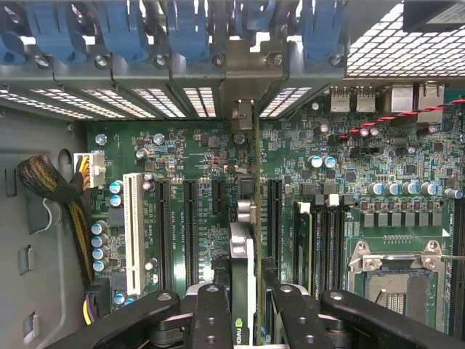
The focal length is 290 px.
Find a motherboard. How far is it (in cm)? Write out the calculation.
Pixel: (357, 209)
Edge pixels: (91, 193), (454, 218)
Size in pixels = √((454 − 91)² + (218 − 193)²) = 364 px
Real size ≈ 27.6 cm
Depth = focal length × real size ÷ size in pixels = 290 × 27.6 ÷ 364 = 22.0 cm
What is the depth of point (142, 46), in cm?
8.9
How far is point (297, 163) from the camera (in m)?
0.21
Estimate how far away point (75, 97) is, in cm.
12.2
